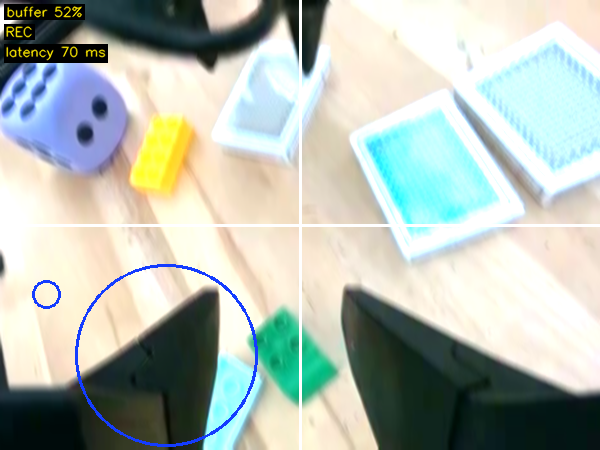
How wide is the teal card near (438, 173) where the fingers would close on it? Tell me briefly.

That'd be about 6.7 centimetres.

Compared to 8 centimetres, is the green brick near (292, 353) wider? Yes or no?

No

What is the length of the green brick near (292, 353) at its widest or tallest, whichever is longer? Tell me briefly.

Estimated 5.0 centimetres.

